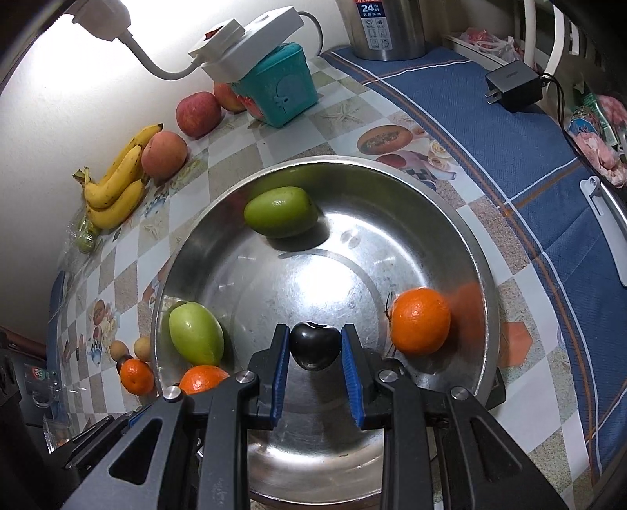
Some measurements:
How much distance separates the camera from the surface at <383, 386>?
74 mm

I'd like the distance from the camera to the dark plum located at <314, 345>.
112 mm

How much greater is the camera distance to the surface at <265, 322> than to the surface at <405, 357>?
38 mm

